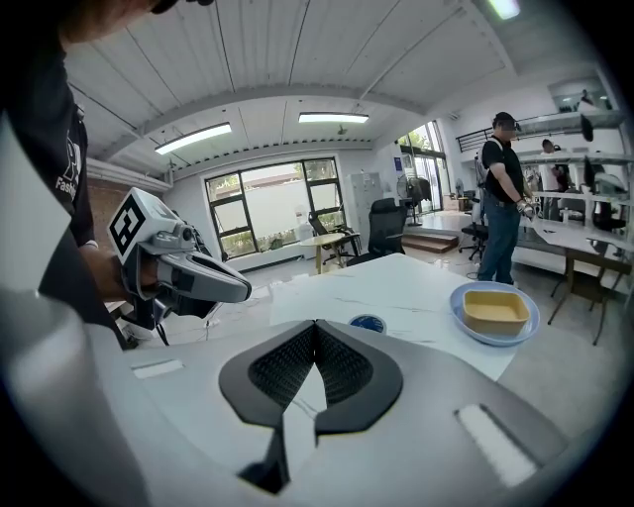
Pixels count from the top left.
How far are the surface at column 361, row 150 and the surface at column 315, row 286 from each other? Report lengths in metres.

4.48 m.

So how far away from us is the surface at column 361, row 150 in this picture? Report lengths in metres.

3.73 m.

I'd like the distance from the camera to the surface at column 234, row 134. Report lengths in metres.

2.16 m.

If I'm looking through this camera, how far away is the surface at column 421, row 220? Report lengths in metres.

4.09 m.

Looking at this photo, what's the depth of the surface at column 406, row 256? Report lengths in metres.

0.73 m.

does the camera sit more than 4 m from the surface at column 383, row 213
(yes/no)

No.

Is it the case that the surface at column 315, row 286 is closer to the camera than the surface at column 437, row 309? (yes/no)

No.

